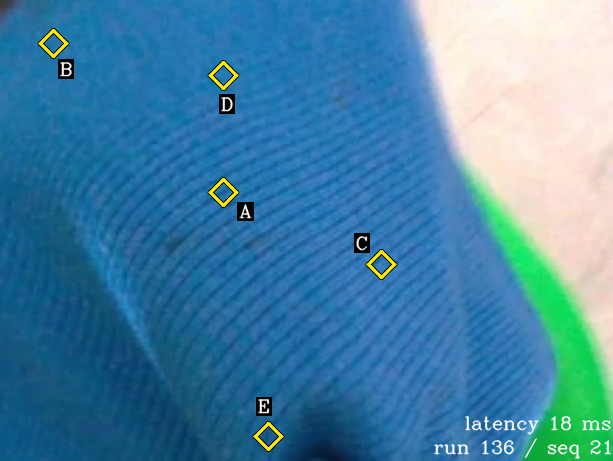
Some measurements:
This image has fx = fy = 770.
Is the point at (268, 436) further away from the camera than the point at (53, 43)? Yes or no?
no
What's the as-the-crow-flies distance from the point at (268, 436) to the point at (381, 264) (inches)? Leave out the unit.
0.9
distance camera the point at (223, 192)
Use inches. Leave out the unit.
3.5
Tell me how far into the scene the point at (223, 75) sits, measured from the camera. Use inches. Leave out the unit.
3.8
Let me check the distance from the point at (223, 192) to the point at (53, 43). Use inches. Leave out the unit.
1.3
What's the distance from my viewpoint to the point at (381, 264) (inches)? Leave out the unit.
3.6
